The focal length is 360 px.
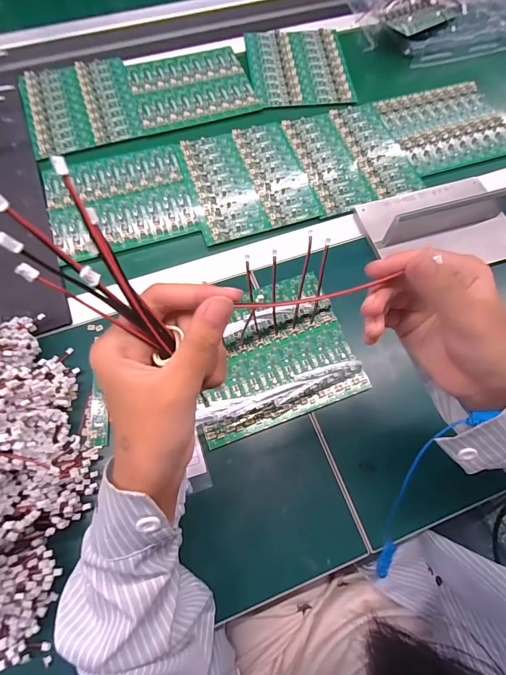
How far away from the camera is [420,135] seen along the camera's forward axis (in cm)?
56.0

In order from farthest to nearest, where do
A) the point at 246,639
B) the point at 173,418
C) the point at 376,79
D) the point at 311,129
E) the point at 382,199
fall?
1. the point at 376,79
2. the point at 311,129
3. the point at 382,199
4. the point at 246,639
5. the point at 173,418

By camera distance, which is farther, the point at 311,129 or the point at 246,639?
the point at 311,129

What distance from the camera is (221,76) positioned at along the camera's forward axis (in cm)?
60.3

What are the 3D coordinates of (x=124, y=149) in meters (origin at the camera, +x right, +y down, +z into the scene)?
(-0.196, -0.287, 0.545)

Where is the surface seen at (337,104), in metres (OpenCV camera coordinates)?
(0.138, -0.382, 0.585)

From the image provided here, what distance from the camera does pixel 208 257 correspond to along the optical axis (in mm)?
467

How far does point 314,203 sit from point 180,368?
1.349ft

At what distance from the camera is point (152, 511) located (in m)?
0.191

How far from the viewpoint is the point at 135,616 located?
0.222 m

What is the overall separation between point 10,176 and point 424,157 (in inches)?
24.43

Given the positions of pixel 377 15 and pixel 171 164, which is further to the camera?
pixel 377 15

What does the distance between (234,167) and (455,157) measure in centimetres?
33.9

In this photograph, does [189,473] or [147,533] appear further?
[189,473]

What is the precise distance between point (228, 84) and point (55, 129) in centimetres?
28.8

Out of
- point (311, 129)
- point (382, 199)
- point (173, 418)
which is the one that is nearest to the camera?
point (173, 418)

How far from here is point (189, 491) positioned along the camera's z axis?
0.376 m

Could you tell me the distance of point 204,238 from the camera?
49.0 centimetres

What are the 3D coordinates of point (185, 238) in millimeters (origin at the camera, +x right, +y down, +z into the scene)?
(-93, -137, 494)

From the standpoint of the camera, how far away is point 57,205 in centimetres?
50.3

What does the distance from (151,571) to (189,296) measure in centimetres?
17.6

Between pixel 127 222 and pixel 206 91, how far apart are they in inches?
11.13

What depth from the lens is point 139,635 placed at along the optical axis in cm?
24.4
